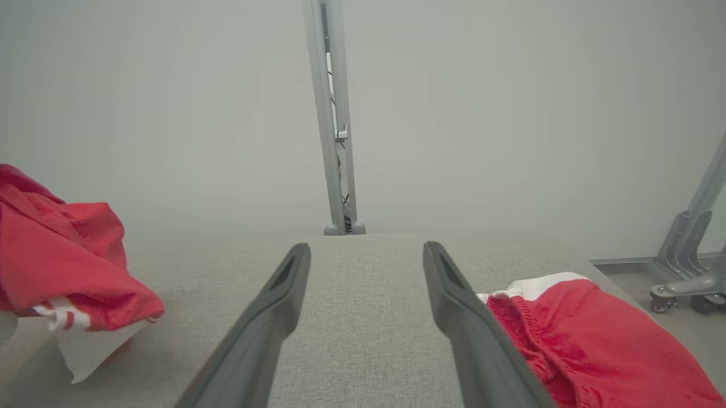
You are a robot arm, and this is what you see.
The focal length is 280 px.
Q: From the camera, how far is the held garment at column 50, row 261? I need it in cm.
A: Approx. 16.0 cm
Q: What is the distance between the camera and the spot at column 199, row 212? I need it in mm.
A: Approx. 764 mm
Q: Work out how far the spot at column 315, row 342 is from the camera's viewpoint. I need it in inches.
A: Approx. 10.4 in
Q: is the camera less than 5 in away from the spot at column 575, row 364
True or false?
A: False
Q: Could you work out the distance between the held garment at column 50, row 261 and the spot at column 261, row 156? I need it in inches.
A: Approx. 22.6 in
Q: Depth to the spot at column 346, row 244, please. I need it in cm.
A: Approx. 44.8 cm
